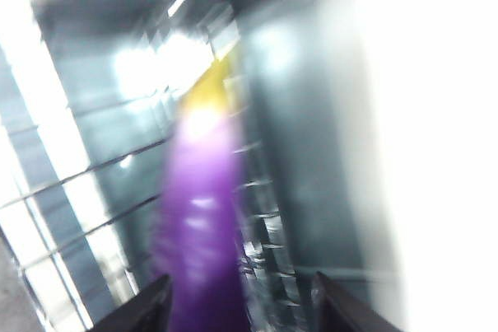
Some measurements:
Can you confirm the jaws are lined up with the eggplant at pixel (202, 273) to within 3cm? -> Yes.
Tell me whether the jaws would still fall short of the eggplant at pixel (202, 273) once pushed 3.7cm along their axis. -> No.
